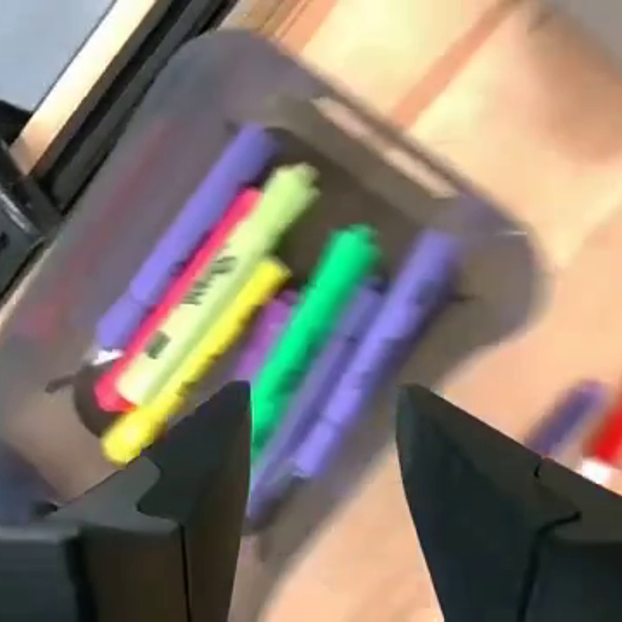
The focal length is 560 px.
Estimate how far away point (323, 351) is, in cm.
22.9
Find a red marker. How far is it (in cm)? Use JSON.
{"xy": [607, 448], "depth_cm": 23.4}
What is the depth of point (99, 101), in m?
0.244
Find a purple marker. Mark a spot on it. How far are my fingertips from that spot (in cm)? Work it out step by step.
Where the fingertips would meet: at (334, 415), depth ≈ 11.0 cm
Purple marker: at (249, 152), depth ≈ 23.2 cm
Forward = object depth - fingertip depth = 23.2 - 11.0 = 12.2 cm
Right of the fingertips ≈ -2.4 cm
Down from the fingertips ≈ -8.7 cm
Straight-line distance = √(forward² + right² + down²) = √(12.2² + (-2.4)² + (-8.7)²) = 15.2 cm
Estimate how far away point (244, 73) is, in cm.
19.5
